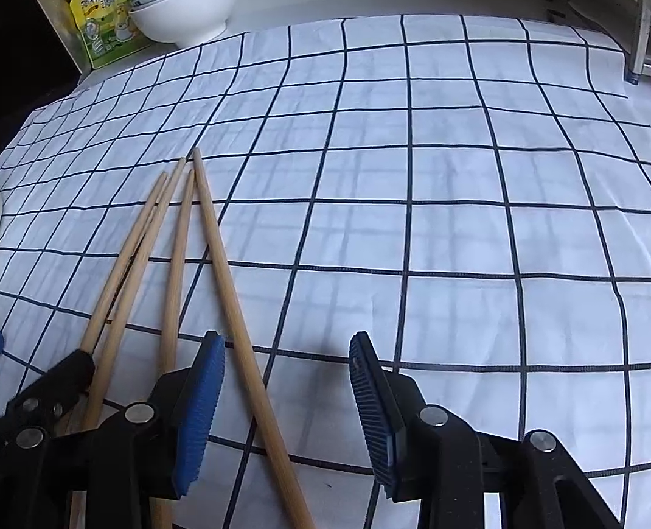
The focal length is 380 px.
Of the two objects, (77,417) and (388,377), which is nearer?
(388,377)

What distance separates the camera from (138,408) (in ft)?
0.242

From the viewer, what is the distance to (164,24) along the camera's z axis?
0.318 meters

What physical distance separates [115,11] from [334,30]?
0.382 m

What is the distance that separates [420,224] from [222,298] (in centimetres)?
9.2

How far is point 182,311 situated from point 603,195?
8.26 inches

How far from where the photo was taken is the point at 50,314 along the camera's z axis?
0.564 feet

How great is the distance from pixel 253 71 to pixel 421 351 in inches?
9.99

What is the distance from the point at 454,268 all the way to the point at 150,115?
26.9 cm

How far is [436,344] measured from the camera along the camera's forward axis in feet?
0.423

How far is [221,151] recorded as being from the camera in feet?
0.721

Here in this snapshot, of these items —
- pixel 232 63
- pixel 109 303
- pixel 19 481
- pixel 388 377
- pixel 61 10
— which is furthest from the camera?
pixel 61 10

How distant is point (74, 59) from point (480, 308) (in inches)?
23.96

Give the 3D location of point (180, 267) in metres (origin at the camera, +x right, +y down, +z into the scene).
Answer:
(-0.069, 0.002, 0.170)

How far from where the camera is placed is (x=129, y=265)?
0.182m

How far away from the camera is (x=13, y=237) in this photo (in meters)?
0.229

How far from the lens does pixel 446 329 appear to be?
132 mm

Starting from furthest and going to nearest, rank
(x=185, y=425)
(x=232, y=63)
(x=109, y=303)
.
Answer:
1. (x=232, y=63)
2. (x=109, y=303)
3. (x=185, y=425)

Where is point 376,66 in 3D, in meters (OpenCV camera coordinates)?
(0.040, -0.143, 0.243)

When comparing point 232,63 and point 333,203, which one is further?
point 232,63

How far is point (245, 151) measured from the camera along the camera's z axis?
0.215 meters

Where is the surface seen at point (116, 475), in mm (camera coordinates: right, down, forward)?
(-38, 40, 54)

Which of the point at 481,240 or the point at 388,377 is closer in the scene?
the point at 388,377
